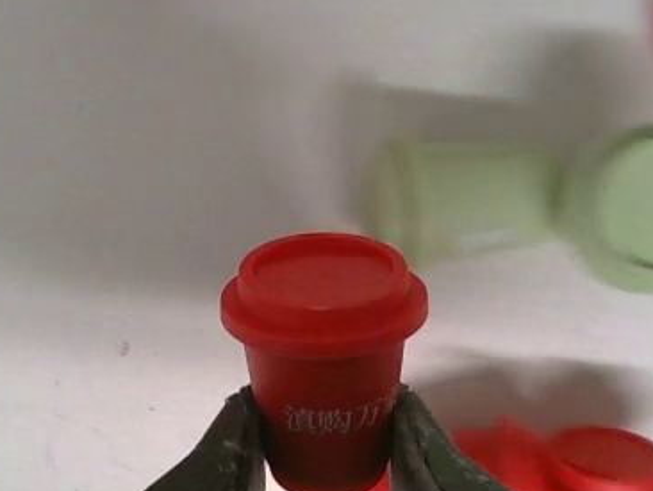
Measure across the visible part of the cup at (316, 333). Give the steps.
Actual size ≈ 4.6 cm
Endpoints: (278, 481), (343, 234)
Size in the image = √((343 − 278)² + (481 − 234)²) = 255 px
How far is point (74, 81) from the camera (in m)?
0.19
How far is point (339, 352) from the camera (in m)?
0.10
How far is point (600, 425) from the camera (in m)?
0.19
